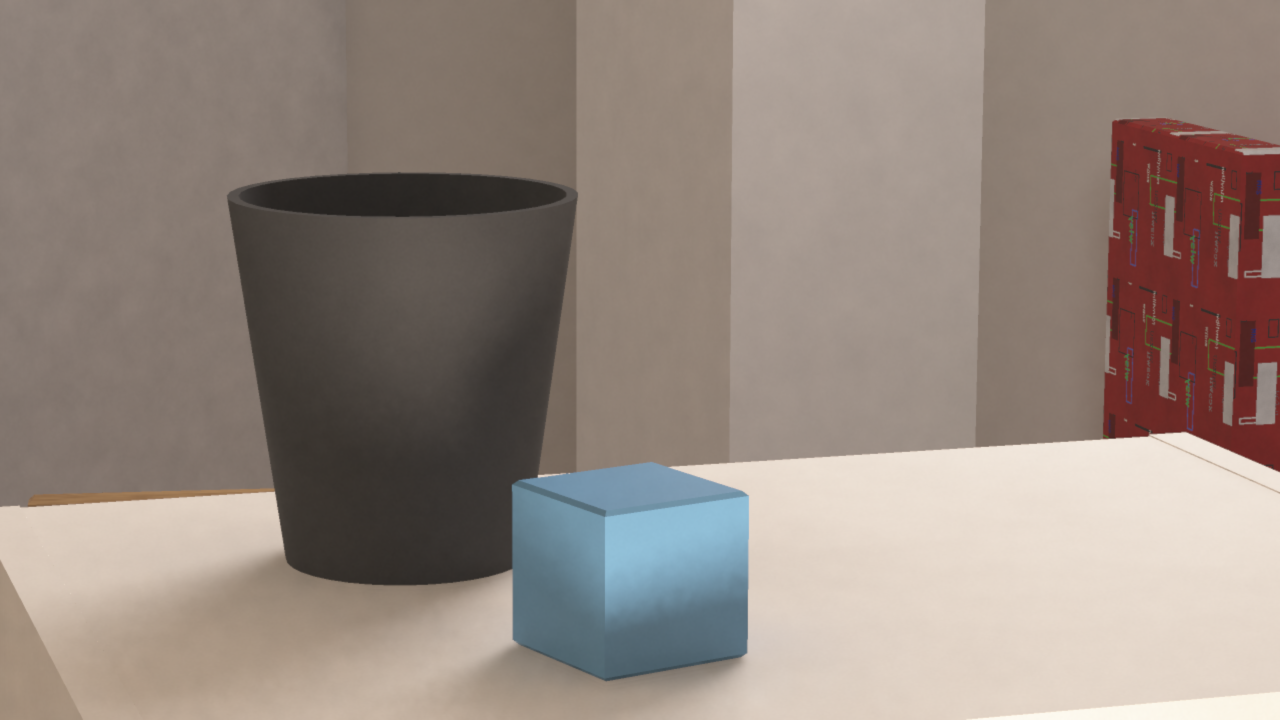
Width-wise, the cup comes in at 8 cm.
Side to side, the width of the cube is about 6 cm.
